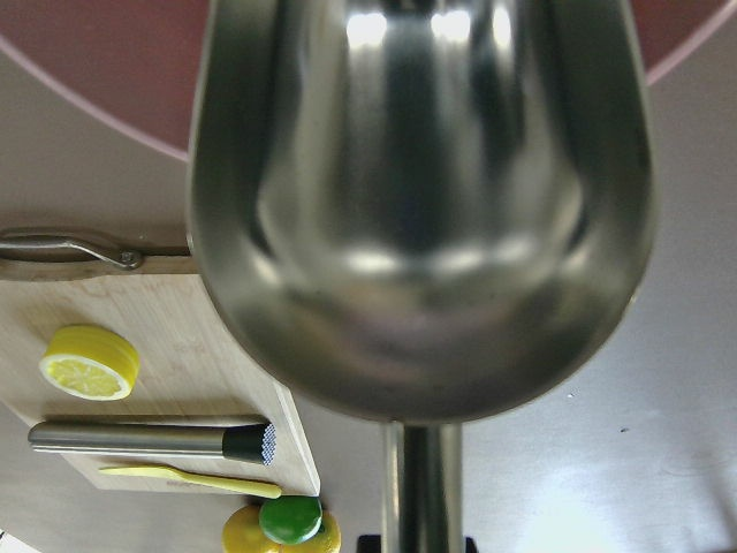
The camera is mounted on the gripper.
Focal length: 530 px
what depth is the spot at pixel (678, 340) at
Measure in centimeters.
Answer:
34.8 cm
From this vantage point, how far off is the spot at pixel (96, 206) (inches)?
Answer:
11.6 in
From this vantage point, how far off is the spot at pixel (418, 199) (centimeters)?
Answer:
10.1 cm
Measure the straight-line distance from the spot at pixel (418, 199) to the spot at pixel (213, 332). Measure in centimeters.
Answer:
27.4 cm
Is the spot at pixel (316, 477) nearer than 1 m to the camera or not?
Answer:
yes
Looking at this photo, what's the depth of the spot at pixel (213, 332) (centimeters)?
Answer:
34.6 cm
